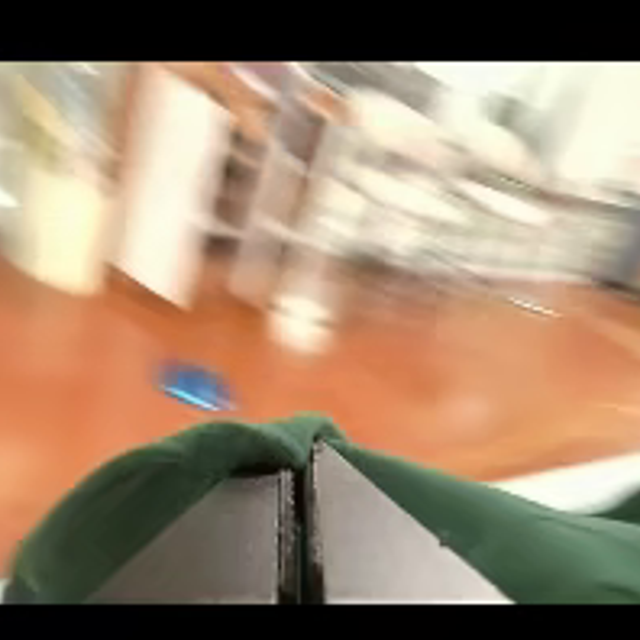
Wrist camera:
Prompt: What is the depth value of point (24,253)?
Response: 141.9 cm

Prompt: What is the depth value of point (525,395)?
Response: 165.1 cm

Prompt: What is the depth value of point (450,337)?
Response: 179.3 cm

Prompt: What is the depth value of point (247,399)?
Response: 124.1 cm

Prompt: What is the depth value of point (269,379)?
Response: 132.8 cm

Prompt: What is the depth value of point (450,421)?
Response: 142.8 cm

